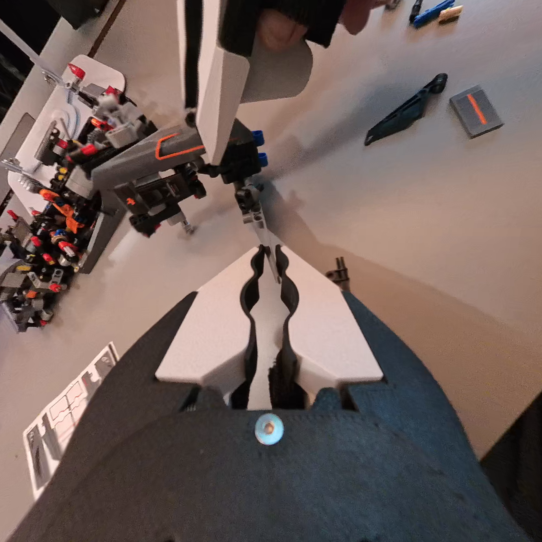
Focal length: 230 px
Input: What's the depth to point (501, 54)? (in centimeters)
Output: Roughly 14.3 centimeters
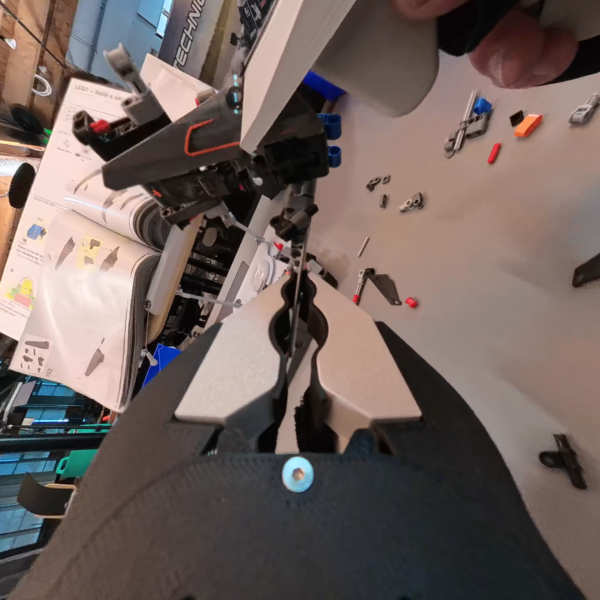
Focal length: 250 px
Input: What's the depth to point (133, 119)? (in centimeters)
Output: Roughly 11.1 centimeters
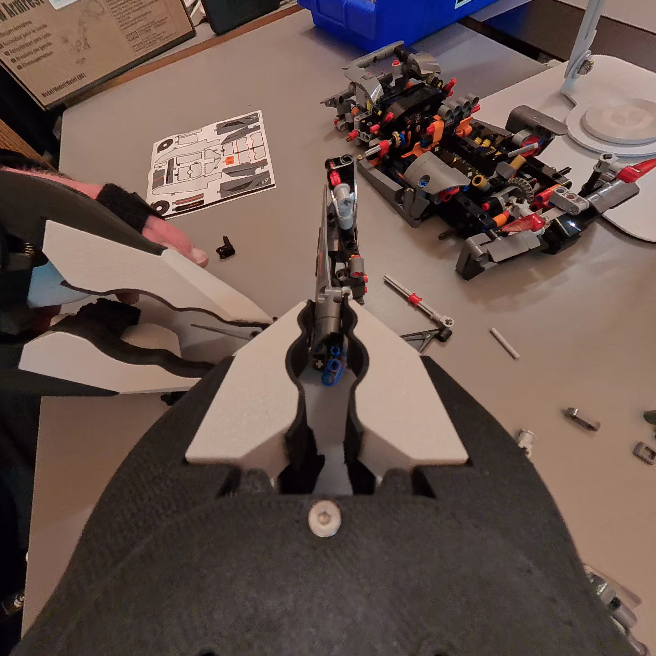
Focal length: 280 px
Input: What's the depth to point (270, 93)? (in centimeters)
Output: Roughly 37.5 centimeters
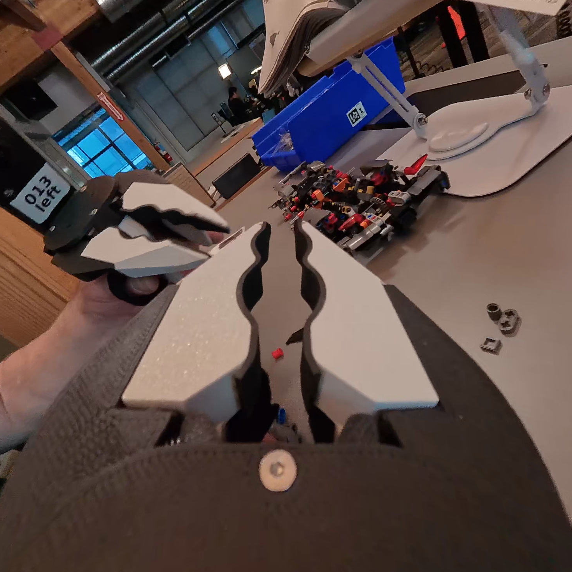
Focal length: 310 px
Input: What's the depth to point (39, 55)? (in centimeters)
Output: Roughly 384.0 centimeters
